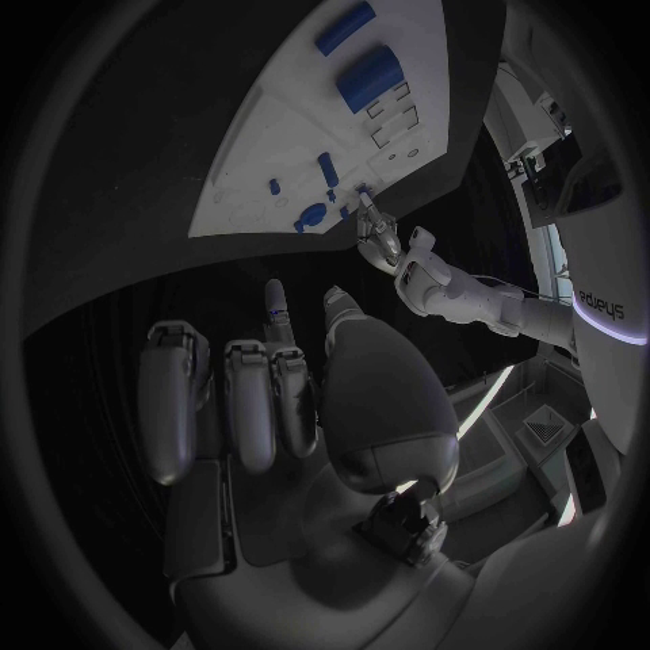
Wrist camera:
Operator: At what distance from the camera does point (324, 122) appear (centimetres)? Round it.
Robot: ~16 centimetres
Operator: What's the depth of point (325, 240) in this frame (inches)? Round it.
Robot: ~24 inches
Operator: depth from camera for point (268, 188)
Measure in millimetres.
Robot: ~221 millimetres
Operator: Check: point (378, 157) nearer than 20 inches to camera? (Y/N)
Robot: Y
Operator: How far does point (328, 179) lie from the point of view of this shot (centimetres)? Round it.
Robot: ~21 centimetres
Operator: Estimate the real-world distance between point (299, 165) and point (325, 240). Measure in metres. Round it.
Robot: ~0.42 metres
